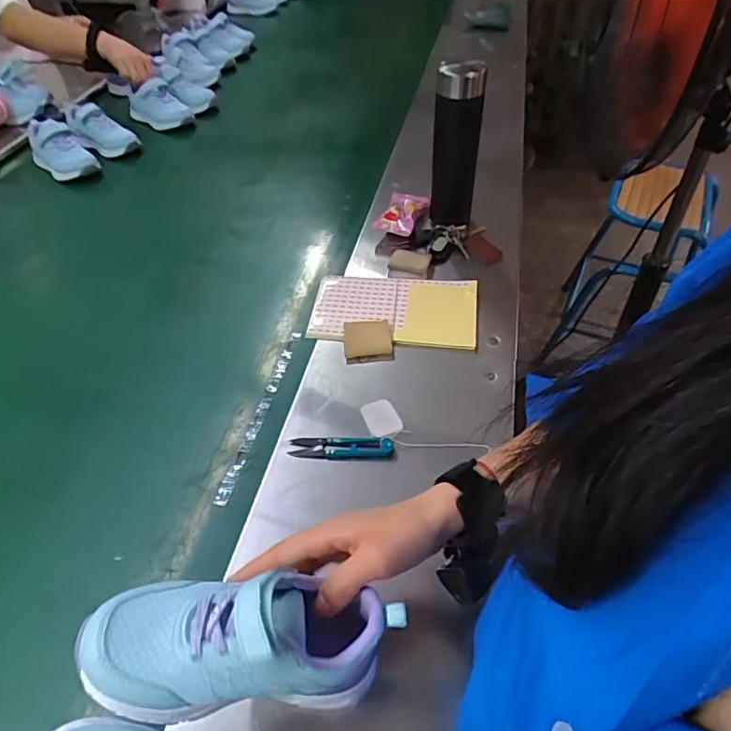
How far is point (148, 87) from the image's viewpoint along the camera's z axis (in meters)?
1.178

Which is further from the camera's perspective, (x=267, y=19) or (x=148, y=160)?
(x=267, y=19)

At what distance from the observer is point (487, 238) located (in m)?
0.791

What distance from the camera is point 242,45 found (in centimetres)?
149.5

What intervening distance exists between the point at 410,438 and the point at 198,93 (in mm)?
1065

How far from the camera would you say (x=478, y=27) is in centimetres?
149.1

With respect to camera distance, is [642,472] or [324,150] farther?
[324,150]

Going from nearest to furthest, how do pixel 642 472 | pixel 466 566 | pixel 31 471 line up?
pixel 642 472 < pixel 466 566 < pixel 31 471

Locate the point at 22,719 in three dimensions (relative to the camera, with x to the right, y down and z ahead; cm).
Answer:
(-27.2, 28.1, 41.3)

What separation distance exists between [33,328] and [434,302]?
0.567 metres

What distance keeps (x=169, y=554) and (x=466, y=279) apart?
485 mm

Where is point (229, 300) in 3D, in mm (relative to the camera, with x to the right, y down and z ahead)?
(-204, -98, 782)

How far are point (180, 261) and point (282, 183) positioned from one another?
0.303 metres

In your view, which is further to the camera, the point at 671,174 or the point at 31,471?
the point at 671,174

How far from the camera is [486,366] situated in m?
0.611

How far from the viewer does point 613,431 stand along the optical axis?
198 millimetres

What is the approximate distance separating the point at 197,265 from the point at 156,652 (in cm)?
62.1

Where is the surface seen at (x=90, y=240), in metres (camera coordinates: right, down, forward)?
(-0.435, -0.199, 0.823)

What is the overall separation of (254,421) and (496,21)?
1501 millimetres

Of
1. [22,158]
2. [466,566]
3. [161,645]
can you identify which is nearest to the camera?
[161,645]

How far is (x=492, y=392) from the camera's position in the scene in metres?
0.584

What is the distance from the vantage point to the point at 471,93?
2.160ft

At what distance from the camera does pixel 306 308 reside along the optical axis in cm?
71.4
